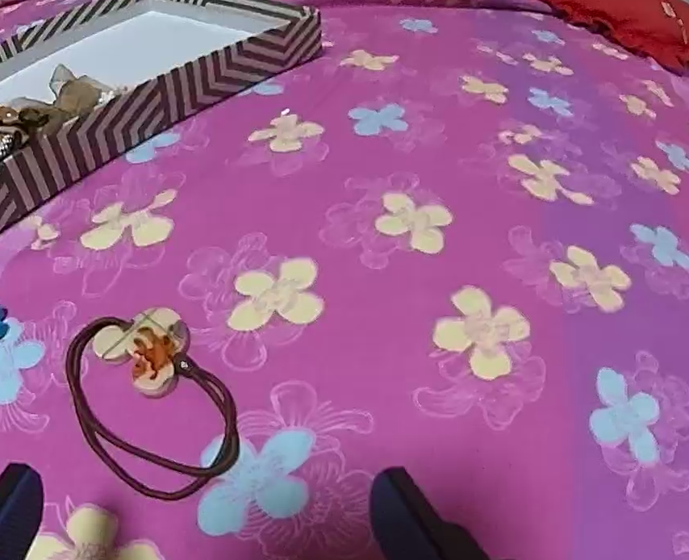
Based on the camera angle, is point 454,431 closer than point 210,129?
Yes

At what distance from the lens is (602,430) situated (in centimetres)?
16.4

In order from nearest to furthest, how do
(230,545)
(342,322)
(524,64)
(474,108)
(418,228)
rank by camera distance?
(230,545) → (342,322) → (418,228) → (474,108) → (524,64)

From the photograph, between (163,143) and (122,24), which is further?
(122,24)

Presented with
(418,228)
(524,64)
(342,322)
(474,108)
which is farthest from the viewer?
(524,64)

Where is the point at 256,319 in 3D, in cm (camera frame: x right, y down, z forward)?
(-3.3, 1.5, 18.4)

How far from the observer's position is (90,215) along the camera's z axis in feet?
0.73

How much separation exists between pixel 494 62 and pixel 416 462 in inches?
13.46

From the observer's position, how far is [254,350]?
6.88 inches

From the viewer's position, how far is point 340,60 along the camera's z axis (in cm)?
34.7

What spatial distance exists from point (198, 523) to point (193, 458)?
0.02 m

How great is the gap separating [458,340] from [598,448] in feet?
0.23

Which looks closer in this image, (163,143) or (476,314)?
(476,314)

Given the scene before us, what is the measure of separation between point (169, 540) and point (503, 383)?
0.13 metres

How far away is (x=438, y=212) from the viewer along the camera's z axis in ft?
0.77

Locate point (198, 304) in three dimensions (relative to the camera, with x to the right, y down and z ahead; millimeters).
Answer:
(-57, 9, 187)

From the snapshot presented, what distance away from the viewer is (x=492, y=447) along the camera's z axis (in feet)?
0.52

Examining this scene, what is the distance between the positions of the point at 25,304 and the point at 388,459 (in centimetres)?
16.3

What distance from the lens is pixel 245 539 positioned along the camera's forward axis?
13.0cm

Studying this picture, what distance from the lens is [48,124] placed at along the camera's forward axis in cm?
20.6

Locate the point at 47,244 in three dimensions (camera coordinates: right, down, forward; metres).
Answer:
(-0.140, -0.021, 0.205)

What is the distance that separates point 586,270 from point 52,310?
243mm

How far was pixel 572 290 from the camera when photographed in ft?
0.68
